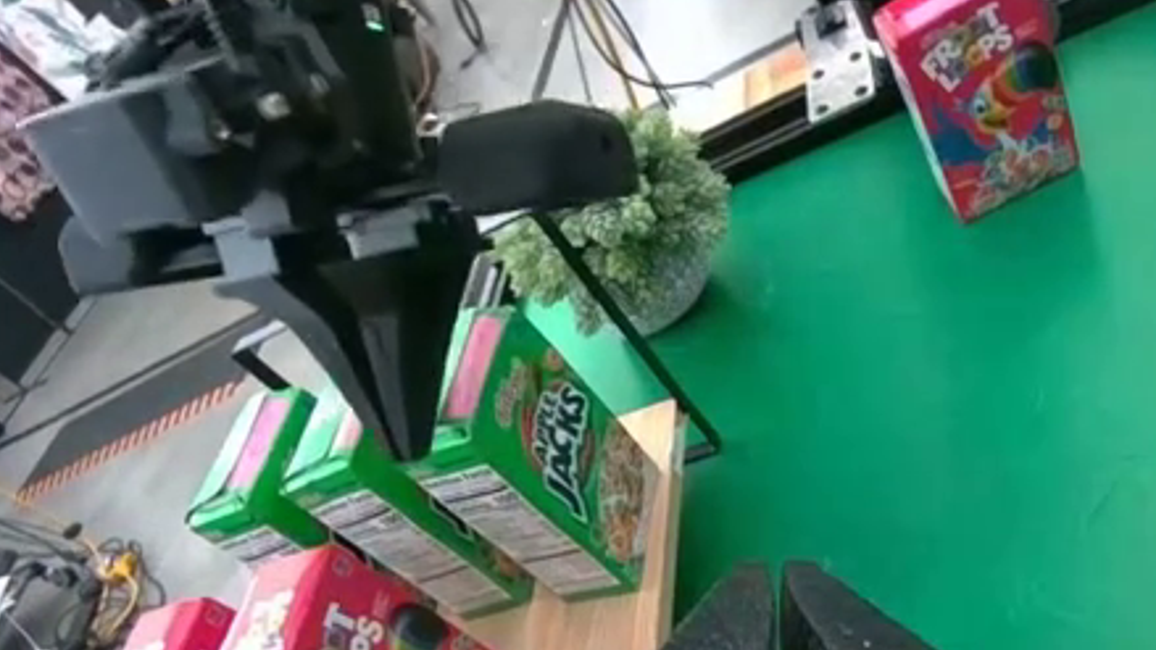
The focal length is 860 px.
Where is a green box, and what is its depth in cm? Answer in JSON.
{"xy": [348, 488], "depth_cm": 35.1}
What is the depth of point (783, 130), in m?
0.632
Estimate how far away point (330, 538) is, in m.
0.398
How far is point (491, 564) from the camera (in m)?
0.402
